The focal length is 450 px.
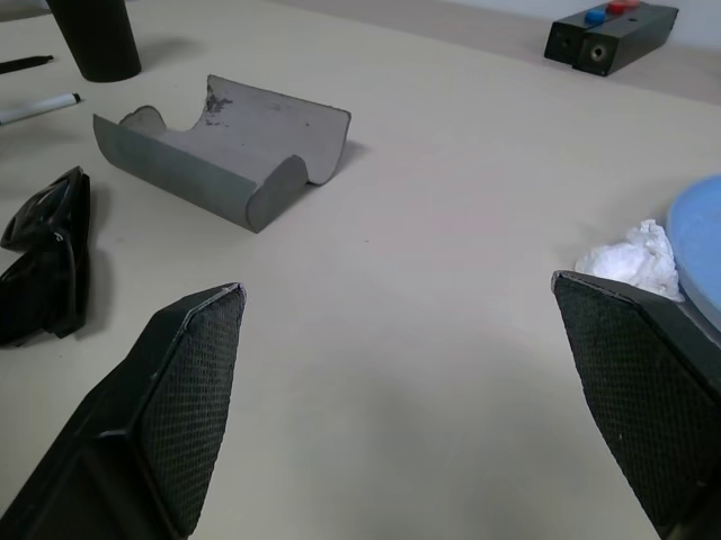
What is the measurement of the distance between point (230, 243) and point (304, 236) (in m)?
0.04

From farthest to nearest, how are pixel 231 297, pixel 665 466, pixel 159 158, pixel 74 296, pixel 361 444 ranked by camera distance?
pixel 159 158 > pixel 74 296 > pixel 361 444 > pixel 231 297 > pixel 665 466

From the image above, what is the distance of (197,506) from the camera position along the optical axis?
0.232 feet

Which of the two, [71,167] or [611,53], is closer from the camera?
[71,167]

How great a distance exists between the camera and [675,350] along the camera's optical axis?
6.3cm

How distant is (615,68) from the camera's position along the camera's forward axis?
49.9cm

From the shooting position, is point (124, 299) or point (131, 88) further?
point (131, 88)

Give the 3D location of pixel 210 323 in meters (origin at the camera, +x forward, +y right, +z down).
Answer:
(0.079, -0.026, 0.010)

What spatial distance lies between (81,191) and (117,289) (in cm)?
8.4

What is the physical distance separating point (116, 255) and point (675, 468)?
0.27 m

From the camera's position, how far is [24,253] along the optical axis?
0.850 feet

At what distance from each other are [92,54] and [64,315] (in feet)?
1.20

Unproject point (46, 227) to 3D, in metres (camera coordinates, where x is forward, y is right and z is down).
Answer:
(0.250, -0.176, -0.024)

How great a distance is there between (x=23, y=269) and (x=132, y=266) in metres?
0.05

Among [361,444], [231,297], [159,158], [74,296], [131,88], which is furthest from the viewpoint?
[131,88]

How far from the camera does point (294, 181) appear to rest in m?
0.30

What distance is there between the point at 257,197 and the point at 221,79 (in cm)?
16.7

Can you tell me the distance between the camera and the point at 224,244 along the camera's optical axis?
269mm

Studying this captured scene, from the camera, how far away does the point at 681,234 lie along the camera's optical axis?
25.4 cm

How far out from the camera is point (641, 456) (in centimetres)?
7.0

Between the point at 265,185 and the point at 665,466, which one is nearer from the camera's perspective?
the point at 665,466

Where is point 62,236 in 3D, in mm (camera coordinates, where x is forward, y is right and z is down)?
(243, -161, -18)

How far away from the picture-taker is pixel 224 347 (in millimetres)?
87
